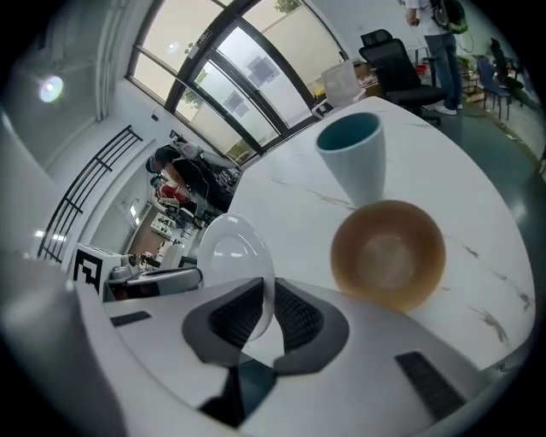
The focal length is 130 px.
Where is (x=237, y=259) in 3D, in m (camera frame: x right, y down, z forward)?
(-0.039, 0.051, 0.143)

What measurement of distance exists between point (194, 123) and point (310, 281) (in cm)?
402.5

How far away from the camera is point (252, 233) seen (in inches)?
5.04

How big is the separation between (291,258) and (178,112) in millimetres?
4194

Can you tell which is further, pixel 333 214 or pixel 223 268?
pixel 333 214

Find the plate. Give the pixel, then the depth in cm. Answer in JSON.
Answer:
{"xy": [235, 255], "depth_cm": 14.4}

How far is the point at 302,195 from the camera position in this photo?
29.8 centimetres

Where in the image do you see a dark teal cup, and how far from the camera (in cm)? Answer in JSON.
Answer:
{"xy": [351, 157], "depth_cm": 10.5}

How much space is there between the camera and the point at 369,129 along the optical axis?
114mm

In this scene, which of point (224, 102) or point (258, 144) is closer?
point (224, 102)

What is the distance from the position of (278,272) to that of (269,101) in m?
3.01

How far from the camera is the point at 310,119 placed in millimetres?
2221

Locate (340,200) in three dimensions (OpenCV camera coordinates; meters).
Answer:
(0.130, -0.028, 0.222)

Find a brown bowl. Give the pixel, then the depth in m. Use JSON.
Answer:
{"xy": [388, 253], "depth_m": 0.121}

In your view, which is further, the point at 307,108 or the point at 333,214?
the point at 307,108

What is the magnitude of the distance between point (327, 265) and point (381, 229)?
0.310 ft

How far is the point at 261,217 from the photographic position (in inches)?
14.29

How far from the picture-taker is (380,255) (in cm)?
12.8

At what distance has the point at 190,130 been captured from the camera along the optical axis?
8.774ft

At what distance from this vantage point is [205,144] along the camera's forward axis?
2977mm
